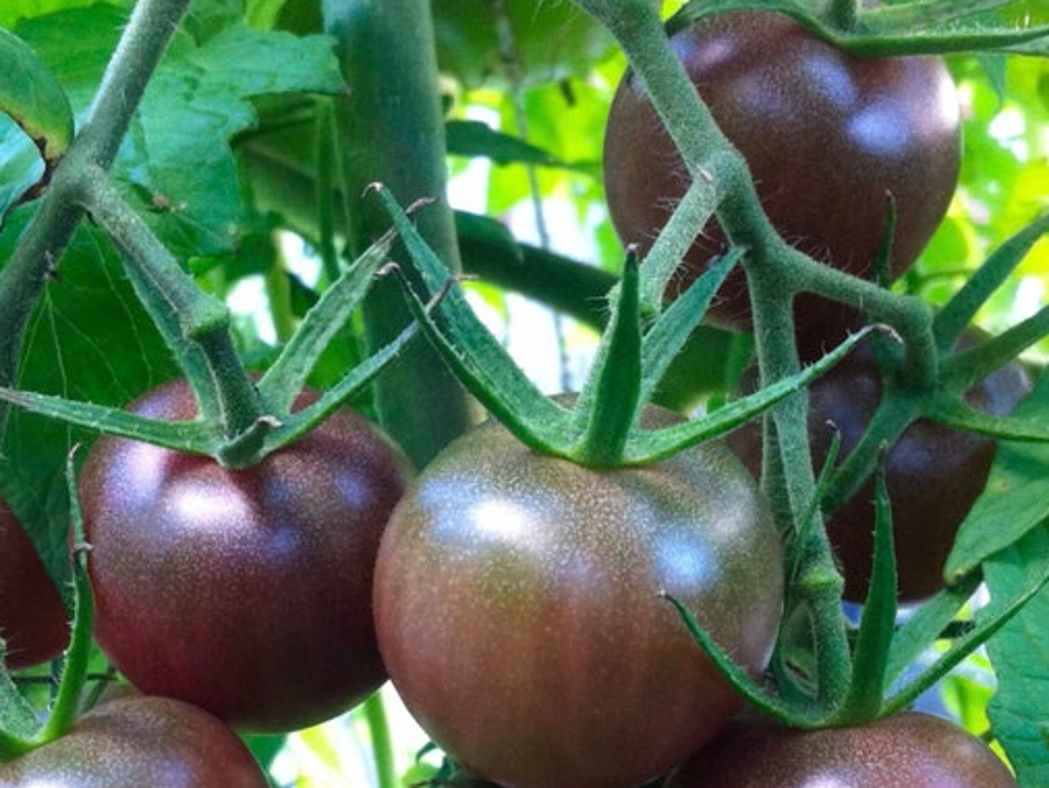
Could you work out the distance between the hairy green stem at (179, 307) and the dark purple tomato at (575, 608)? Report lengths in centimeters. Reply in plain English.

The distance from the hairy green stem at (179, 307) to the dark purple tomato at (575, 608) is 4.3 centimeters.

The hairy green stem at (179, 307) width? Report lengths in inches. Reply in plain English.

The width across the hairy green stem at (179, 307) works out to 0.2 inches.

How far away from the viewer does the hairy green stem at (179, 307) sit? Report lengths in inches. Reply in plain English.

The hairy green stem at (179, 307) has a depth from the camera of 8.3 inches.

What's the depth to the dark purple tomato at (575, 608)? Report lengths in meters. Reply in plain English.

The estimated depth of the dark purple tomato at (575, 608) from the camera is 0.196 meters.

